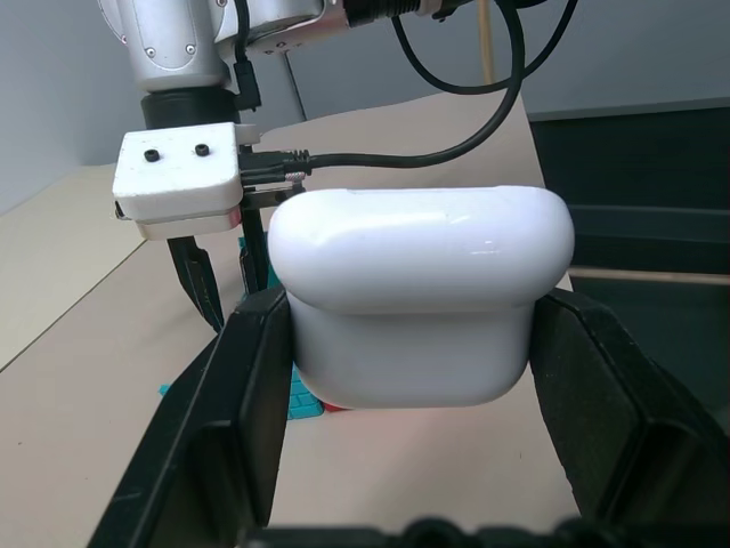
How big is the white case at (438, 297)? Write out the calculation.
True size: about 4.6 cm
Edge pixels: (289, 300), (544, 295)
Size in the image = sqrt((544 - 289)^2 + (300 - 295)^2) = 255 px
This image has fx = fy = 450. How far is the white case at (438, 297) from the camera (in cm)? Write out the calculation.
Distance from the camera = focal length * true size / size in the image = 450 * 4.6 / 255 = 8.1 cm
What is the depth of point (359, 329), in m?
0.086
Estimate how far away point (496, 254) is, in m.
0.072
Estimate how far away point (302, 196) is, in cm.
7.7
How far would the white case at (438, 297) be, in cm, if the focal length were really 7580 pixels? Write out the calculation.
Distance from the camera = focal length * true size / size in the image = 7580 * 4.6 / 255 = 136.7 cm
